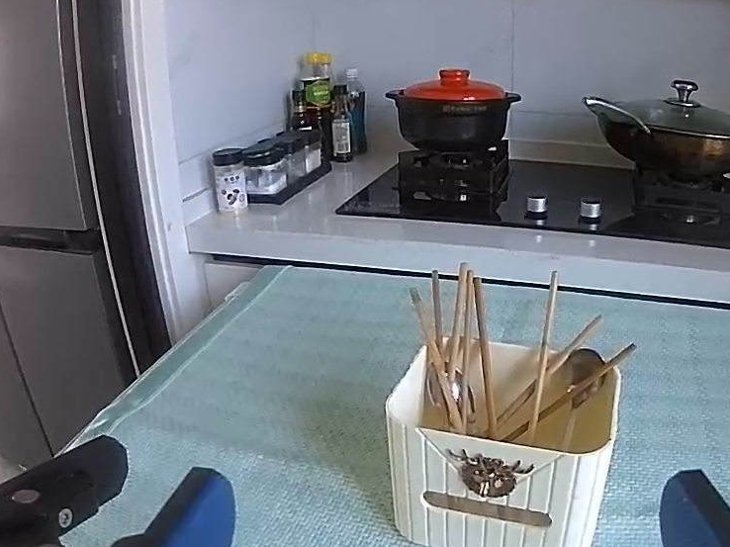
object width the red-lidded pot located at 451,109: 20.8 centimeters.
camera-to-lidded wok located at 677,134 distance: 89.2 centimeters.
